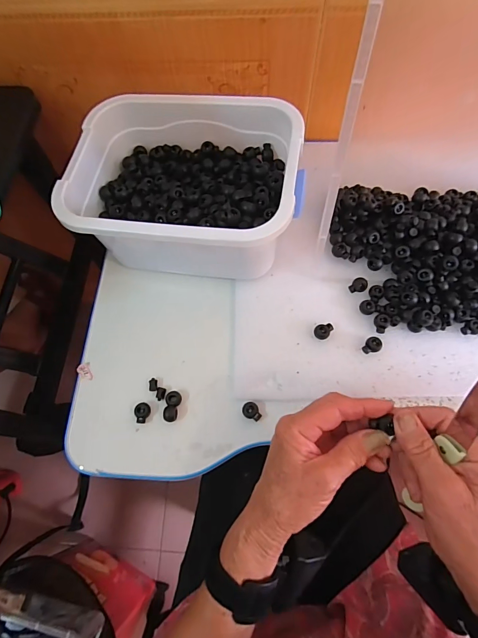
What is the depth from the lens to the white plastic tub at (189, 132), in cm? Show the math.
Opposite edges: (53, 189), (295, 189)
True size across the line of sight ≈ 28.9 cm
Apparent size = 295 - 53 = 242 px
Focal length ≈ 350 px
Depth = focal length * true size / apparent size = 350 * 28.9 / 242 = 41.8 cm
